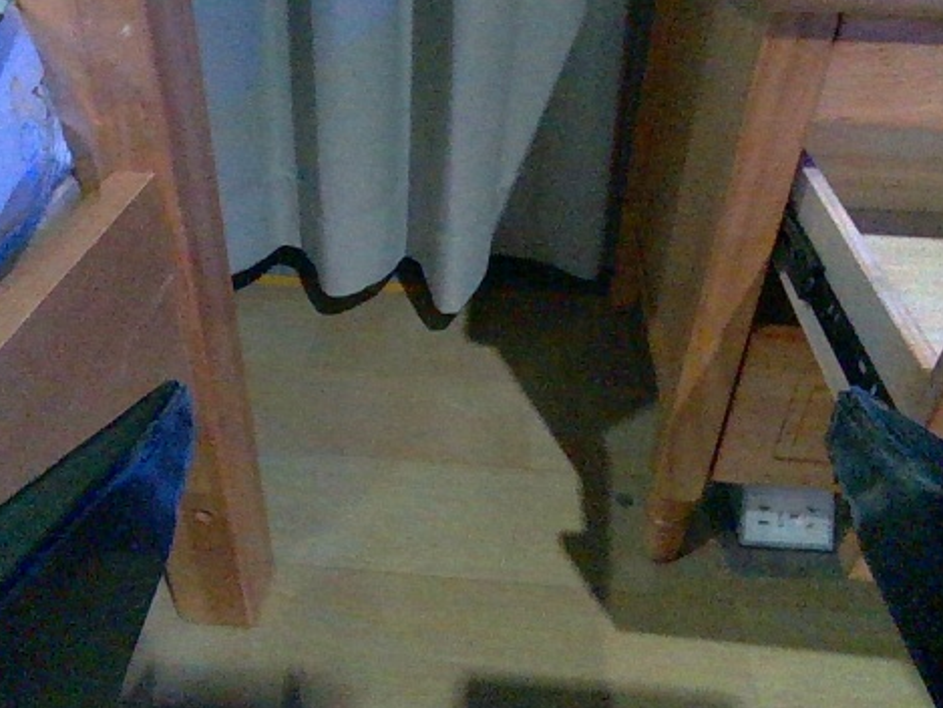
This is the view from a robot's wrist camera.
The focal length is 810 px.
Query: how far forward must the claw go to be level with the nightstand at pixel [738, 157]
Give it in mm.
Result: Ignoring sideways offset, the nightstand at pixel [738, 157] is ahead of the fingertips along the approach axis by 348 mm.
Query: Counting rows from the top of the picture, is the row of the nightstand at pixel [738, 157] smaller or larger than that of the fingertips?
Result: The row number is smaller for the nightstand at pixel [738, 157].
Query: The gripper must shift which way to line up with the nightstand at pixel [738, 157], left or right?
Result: Aligning the TCP with the nightstand at pixel [738, 157] requires a shift to the right.
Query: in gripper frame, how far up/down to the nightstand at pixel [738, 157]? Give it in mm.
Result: The gripper's vertical error to the nightstand at pixel [738, 157], expressed in its own frame, is 116 mm down.
